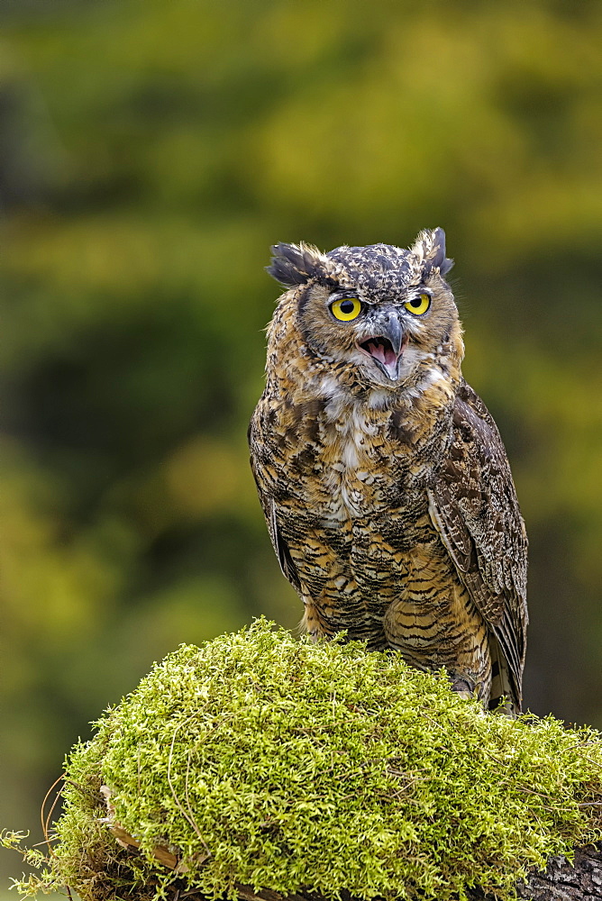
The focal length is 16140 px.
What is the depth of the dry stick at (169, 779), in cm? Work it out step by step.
Edge pixels: (190, 715), (202, 861)
Real span: about 12.0 cm
Span in pixels = sqrt((202 - 190)^2 + (861 - 715)^2) = 146 px
Depth = focal length * real span / span in pixels = 16140 * 12.0 / 146 = 1326.6 cm
